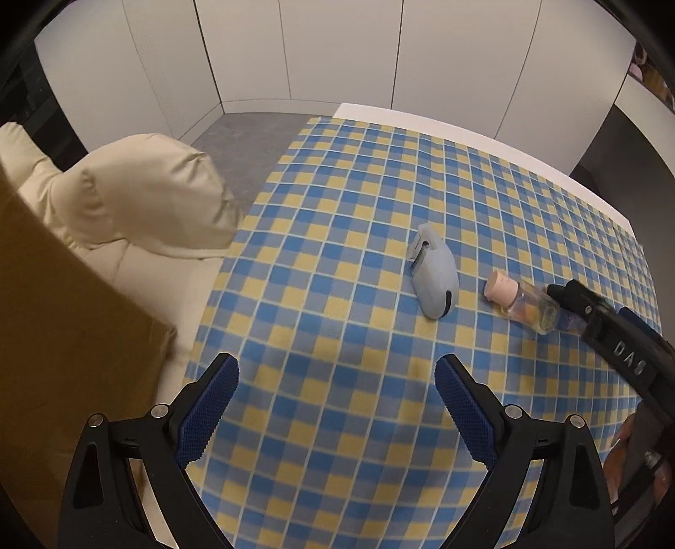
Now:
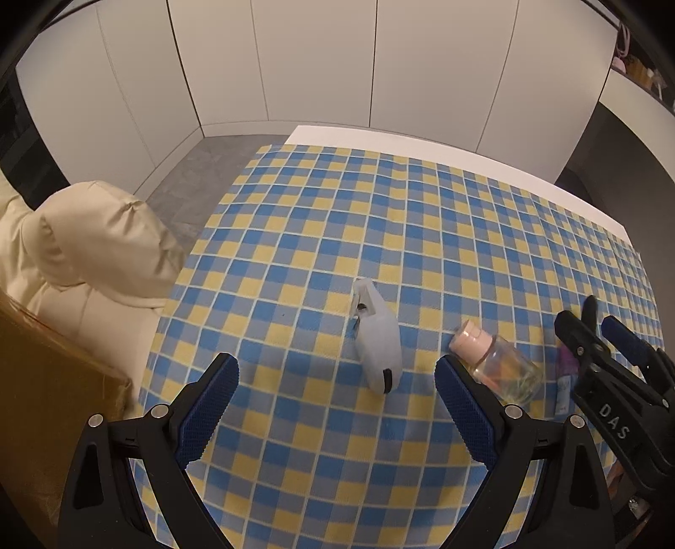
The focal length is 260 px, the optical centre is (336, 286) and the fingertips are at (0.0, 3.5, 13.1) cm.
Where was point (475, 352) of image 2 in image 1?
[507, 296]
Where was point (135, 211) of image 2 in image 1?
[200, 161]
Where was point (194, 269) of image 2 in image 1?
[259, 216]
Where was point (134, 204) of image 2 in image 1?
[200, 155]
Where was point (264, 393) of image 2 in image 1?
[335, 320]
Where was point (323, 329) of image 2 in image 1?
[385, 268]
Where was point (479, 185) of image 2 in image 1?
[502, 168]
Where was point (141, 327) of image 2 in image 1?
[188, 277]
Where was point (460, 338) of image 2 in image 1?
[496, 283]
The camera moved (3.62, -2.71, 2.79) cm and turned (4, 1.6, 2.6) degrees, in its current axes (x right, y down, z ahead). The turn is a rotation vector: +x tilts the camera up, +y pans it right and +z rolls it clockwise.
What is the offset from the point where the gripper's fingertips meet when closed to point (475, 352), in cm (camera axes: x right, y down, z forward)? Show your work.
In image 1: (507, 296)
Lens distortion: too large to triangulate
Depth ≈ 12.4 cm
Right of the camera ≈ 7.6 cm
Down from the camera ≈ 3.6 cm
Offset = (right, down, depth) − fingertips = (7.6, 3.6, 12.4) − (0.0, 3.5, 13.1) = (7.6, 0.1, -0.7) cm
If I closed now, would that point be between the fingertips? no
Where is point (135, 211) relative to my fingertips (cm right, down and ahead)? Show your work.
In image 1: (200, 161)
Lens distortion: too large to triangulate
Depth ≈ 15.6 cm
Right of the camera ≈ -16.1 cm
Down from the camera ≈ -6.0 cm
Offset = (right, down, depth) − fingertips = (-16.1, -6.0, 15.6) − (0.0, 3.5, 13.1) = (-16.1, -9.5, 2.5) cm
If I closed now, would that point be between the fingertips? no
